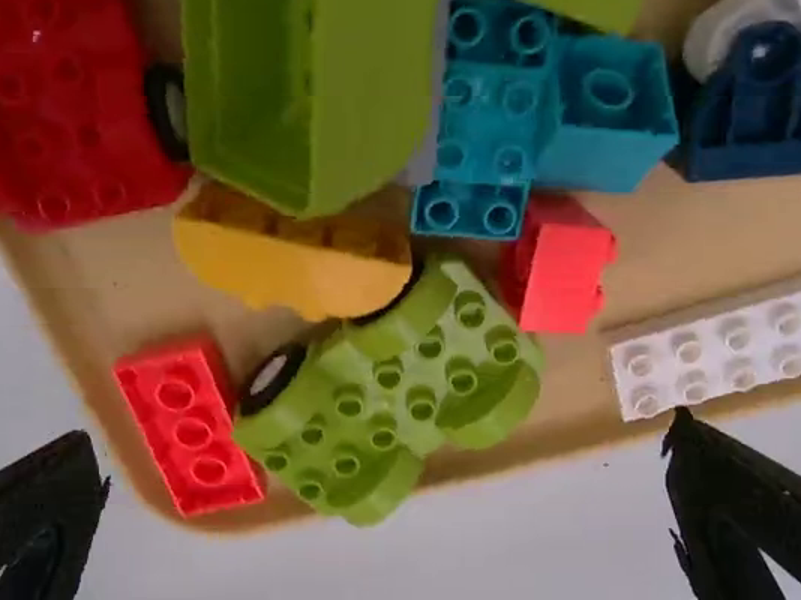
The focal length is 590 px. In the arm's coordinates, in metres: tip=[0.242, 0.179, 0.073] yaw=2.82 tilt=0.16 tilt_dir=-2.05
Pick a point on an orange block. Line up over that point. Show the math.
Orange block: at (287, 264)
Spot straight below the gripper: (377, 296)
Error right in the picture ≈ -0.024 m
Error up in the picture ≈ 0.010 m
Picture right, in the arm's axes = (cos(yaw), sin(yaw)) = (cos(2.82), sin(2.82)) = (-0.949, 0.316)
Picture up, in the arm's axes = (-sin(yaw), cos(yaw)) = (-0.316, -0.949)
Move = error right × picture right + error up × picture up = -0.024 × (-0.949, 0.316) + 0.010 × (-0.316, -0.949) = (0.020, -0.017) m
Target = tip + move = (0.242, 0.179) + (0.020, -0.017) = (0.262, 0.162) m
Distance to move = √(0.020² + (-0.017)²) = 0.026 m
Already lined up (within 0.02 m)? 0.026 ≥ 0.02, so no
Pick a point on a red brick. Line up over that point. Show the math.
Red brick: at (189, 426)
Spot straight below the gripper: (377, 296)
Error right in the picture ≈ -0.065 m
Error up in the picture ≈ -0.058 m
Picture right, in the arm's axes = (cos(yaw), sin(yaw)) = (cos(2.82), sin(2.82)) = (-0.949, 0.316)
Picture up, in the arm's axes = (-sin(yaw), cos(yaw)) = (-0.316, -0.949)
Move = error right × picture right + error up × picture up = -0.065 × (-0.949, 0.316) + (-0.058) × (-0.316, -0.949) = (0.080, 0.035) m
Target = tip + move = (0.242, 0.179) + (0.080, 0.035) = (0.322, 0.214) m
Distance to move = √(0.080² + 0.035²) = 0.087 m
Already lined up (within 0.02 m)? 0.087 ≥ 0.02, so no
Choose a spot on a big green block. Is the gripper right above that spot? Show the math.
Big green block: at (369, 47)
Spot straight below the gripper: (377, 296)
Error right in the picture ≈ -0.001 m
Error up in the picture ≈ 0.064 m
Picture right, in the arm's axes = (cos(yaw), sin(yaw)) = (cos(2.82), sin(2.82)) = (-0.949, 0.316)
Picture up, in the arm's axes = (-sin(yaw), cos(yaw)) = (-0.316, -0.949)
Move = error right × picture right + error up × picture up = -0.001 × (-0.949, 0.316) + 0.064 × (-0.316, -0.949) = (-0.019, -0.061) m
Target = tip + move = (0.242, 0.179) + (-0.019, -0.061) = (0.223, 0.118) m
Distance to move = √((-0.019)² + (-0.061)²) = 0.064 m
Lined up (within 0.02 m)? 0.064 ≥ 0.02, so no
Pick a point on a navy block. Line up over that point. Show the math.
Navy block: at (759, 107)
Spot straight below the gripper: (377, 296)
Error right in the picture ≈ 0.095 m
Error up in the picture ≈ 0.051 m
Picture right, in the arm's axes = (cos(yaw), sin(yaw)) = (cos(2.82), sin(2.82)) = (-0.949, 0.316)
Picture up, in the arm's axes = (-sin(yaw), cos(yaw)) = (-0.316, -0.949)
Move = error right × picture right + error up × picture up = 0.095 × (-0.949, 0.316) + 0.051 × (-0.316, -0.949) = (-0.106, -0.018) m
Target = tip + move = (0.242, 0.179) + (-0.106, -0.018) = (0.136, 0.161) m
Distance to move = √((-0.106)² + (-0.018)²) = 0.108 m
Already lined up (within 0.02 m)? 0.108 ≥ 0.02, so no
